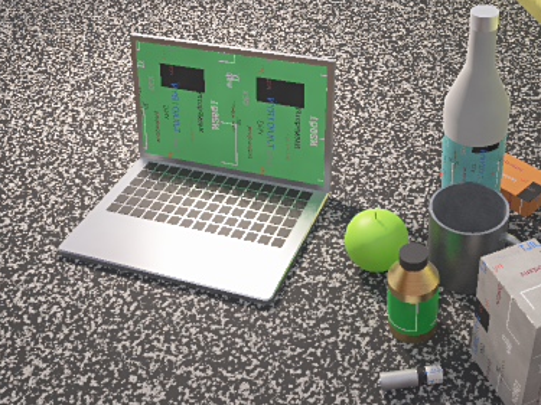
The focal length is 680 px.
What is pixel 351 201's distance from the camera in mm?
941

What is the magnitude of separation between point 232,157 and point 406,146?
0.262 metres

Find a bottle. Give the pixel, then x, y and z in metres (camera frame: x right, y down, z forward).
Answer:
(413,294), at (0.149, 0.096, 0.698)

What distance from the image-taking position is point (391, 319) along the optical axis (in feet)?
2.449

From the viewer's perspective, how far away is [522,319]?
582 millimetres

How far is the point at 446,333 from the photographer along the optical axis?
75.4cm

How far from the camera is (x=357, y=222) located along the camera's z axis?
0.811 meters

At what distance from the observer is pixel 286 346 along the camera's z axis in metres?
0.773

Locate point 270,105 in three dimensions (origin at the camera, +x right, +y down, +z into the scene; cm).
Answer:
(0.2, -13.1, 92.7)

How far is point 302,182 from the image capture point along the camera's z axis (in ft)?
3.131

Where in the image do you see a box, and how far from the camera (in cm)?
(528,327), 57.6 cm

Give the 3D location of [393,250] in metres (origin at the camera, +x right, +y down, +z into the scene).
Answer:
(0.145, 0.056, 0.793)

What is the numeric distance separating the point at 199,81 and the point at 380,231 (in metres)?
0.346

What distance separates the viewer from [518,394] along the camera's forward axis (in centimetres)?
63.8
